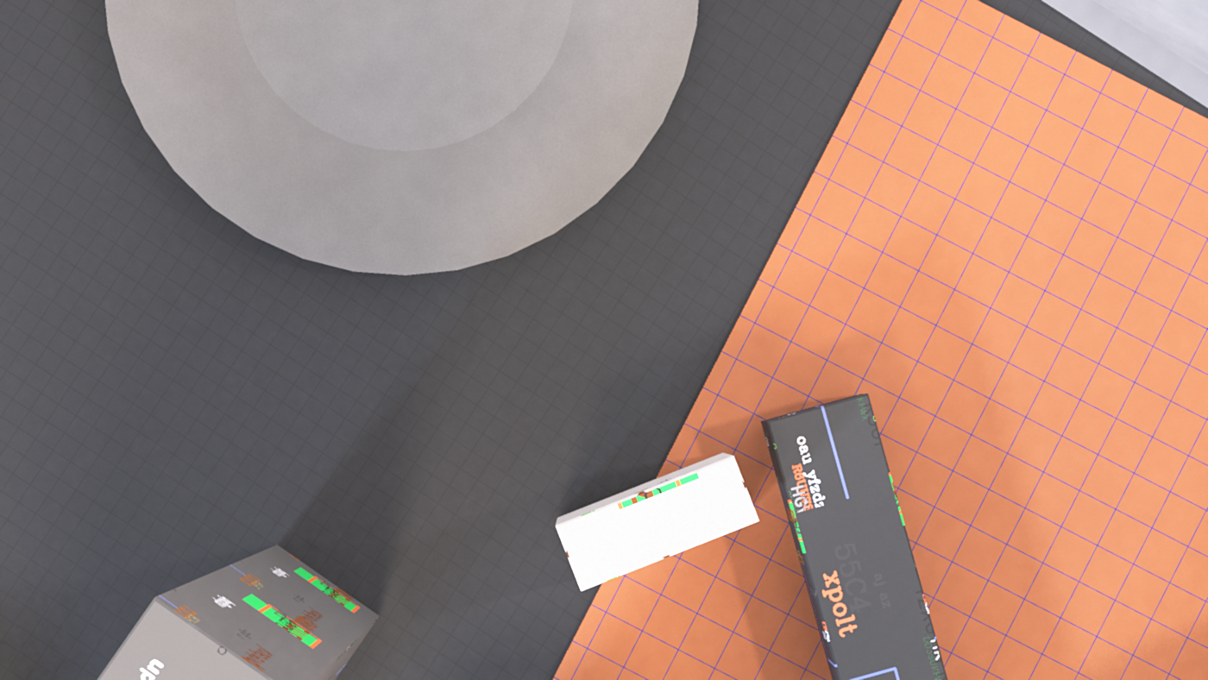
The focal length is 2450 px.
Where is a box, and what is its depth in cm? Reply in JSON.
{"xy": [656, 520], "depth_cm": 94.1}
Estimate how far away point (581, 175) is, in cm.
100.7
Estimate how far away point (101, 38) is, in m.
1.021
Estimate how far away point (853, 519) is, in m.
0.978
